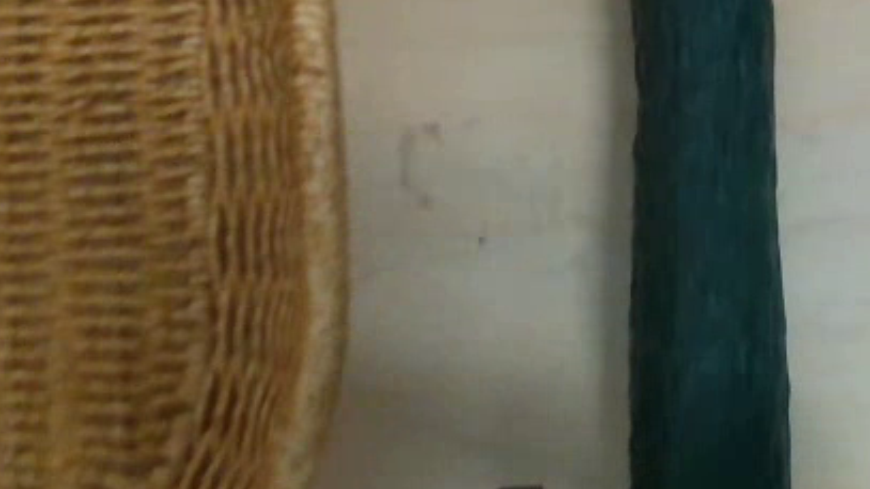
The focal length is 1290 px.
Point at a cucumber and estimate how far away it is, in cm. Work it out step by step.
Position in the image: (708, 314)
Opposite edges: (630, 296), (780, 295)
Apparent size = sqrt((780 - 630)^2 + (296 - 295)^2) = 150 px
Actual size ≈ 3.6 cm
Distance from the camera = focal length * actual size / apparent size = 1290 * 3.6 / 150 = 31.0 cm
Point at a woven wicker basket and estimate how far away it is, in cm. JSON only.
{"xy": [137, 208], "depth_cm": 33.3}
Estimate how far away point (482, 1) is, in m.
0.347
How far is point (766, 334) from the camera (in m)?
0.303
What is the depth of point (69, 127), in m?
0.336
